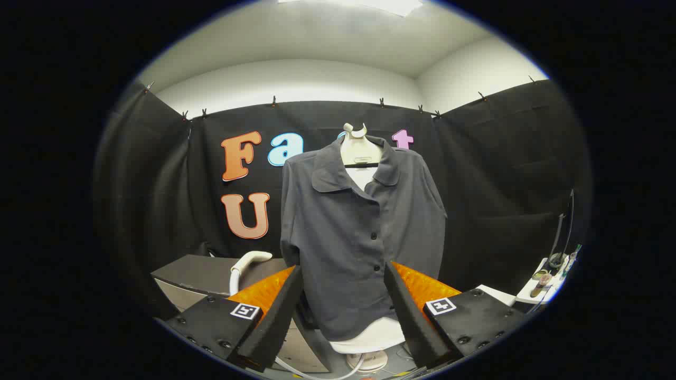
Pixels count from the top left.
(1) Give me the range from the camera to the pale mannequin torso at pixel x=361, y=150. (in cm) Just the number.
Solution: 44.4
(2) What's the camera depth reading for the dark grey button-front collared shirt at pixel x=359, y=227? (in cm) Just the number.
Solution: 39.4
(3) Pixel x=232, y=137 — depth? (in cm) Just the number.
Solution: 87.6
